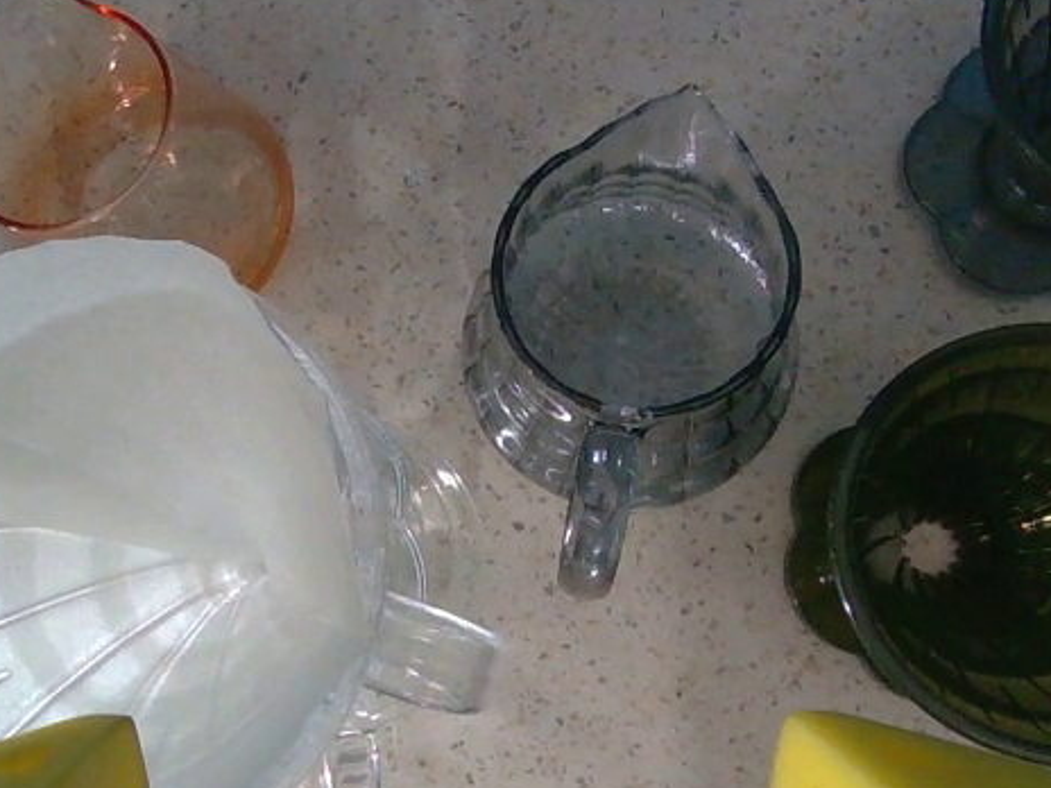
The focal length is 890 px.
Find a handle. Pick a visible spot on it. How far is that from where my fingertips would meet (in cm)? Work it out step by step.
Where the fingertips would meet: pixel (455, 759), depth ≈ 9.3 cm
Handle: pixel (599, 517), depth ≈ 22.6 cm
Ahead = object depth - fingertip depth = 22.6 - 9.3 = 13.3 cm
Right of the fingertips ≈ 3.8 cm
Down from the fingertips ≈ -1.2 cm
Total distance = sqrt(ahead^2 + right^2 + down^2) = sqrt(13.3^2 + 3.8^2 + (-1.2)^2) = 13.9 cm
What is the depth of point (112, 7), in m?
0.37
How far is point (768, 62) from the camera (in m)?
0.33
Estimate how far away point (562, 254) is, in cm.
32.3
